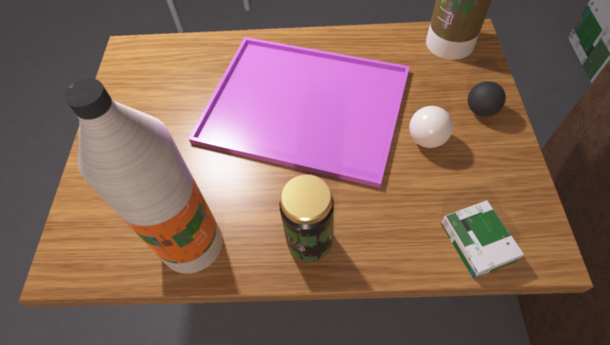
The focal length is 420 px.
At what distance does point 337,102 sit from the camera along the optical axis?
28.19 inches

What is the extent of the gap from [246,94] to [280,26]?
1.58 metres

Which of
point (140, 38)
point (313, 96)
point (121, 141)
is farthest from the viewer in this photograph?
point (140, 38)

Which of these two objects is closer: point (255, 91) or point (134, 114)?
point (134, 114)

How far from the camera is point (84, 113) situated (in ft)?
1.07

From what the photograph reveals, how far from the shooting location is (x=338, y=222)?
0.60 meters

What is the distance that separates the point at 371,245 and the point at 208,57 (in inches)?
18.71

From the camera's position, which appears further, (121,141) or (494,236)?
(494,236)

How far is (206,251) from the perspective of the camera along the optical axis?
0.54 m

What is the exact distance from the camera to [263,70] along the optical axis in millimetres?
764

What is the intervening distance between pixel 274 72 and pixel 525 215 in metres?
0.47

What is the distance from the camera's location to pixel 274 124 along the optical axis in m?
0.70

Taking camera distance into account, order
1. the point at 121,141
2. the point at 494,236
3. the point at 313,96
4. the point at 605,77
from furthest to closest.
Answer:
the point at 605,77, the point at 313,96, the point at 494,236, the point at 121,141

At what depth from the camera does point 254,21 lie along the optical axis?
222.0 centimetres

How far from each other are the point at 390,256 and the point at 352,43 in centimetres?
42.7

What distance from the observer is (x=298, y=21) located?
2.21 m

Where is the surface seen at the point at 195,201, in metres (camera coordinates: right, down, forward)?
(-0.124, 0.033, 0.470)

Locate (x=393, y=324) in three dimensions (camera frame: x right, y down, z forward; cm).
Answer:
(29.4, 50.3, 137.8)

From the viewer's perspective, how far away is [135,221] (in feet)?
1.41

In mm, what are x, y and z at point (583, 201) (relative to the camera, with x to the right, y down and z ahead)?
(692, 72, 1035)

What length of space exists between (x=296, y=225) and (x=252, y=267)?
0.13 m

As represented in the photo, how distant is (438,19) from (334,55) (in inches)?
7.40
